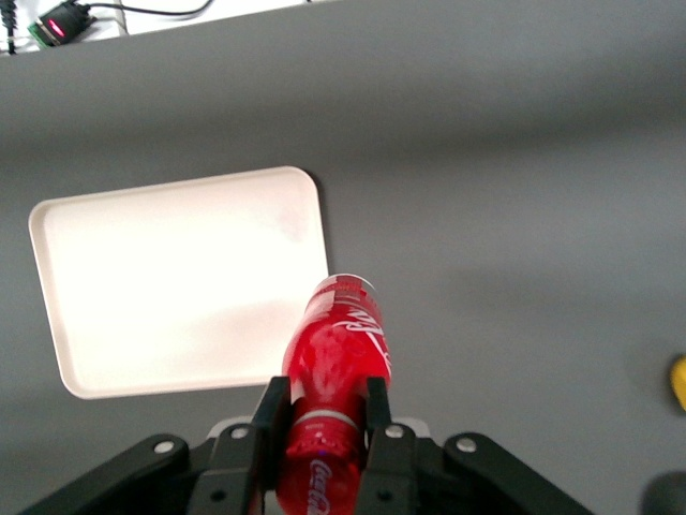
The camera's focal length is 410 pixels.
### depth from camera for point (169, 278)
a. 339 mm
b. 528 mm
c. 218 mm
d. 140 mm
b.

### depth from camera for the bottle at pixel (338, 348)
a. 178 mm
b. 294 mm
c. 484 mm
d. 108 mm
a.

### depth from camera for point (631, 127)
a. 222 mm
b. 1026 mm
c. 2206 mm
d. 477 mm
d.

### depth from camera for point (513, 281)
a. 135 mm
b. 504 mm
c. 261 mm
b.

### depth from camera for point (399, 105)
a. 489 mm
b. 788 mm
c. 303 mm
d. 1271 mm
a.

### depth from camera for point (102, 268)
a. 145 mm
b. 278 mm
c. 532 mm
c.

